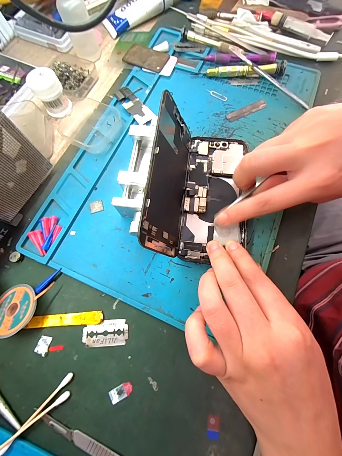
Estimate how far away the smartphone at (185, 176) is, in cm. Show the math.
Edge pixels: (167, 90), (142, 247)
Real span across the view: about 15.4 cm
Span in the image = sqrt((167 - 142)^2 + (247 - 90)^2) = 159 px
Focal length: about 190 px
Depth = focal length * real span / span in the image = 190 * 15.4 / 159 = 18.4 cm
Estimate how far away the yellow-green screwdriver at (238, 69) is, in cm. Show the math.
Edge pixels: (201, 72), (285, 69)
Real span across the view: about 11.5 cm
Span in the image = sqrt((285 - 201)^2 + (72 - 69)^2) = 84 px
Depth = focal length * real span / span in the image = 190 * 11.5 / 84 = 26.0 cm
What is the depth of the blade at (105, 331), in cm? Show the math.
Edge pixels: (82, 335), (128, 332)
Real span across the view: about 4.4 cm
Span in the image = sqrt((128 - 82)^2 + (335 - 332)^2) = 46 px
Depth = focal length * real span / span in the image = 190 * 4.4 / 46 = 18.2 cm
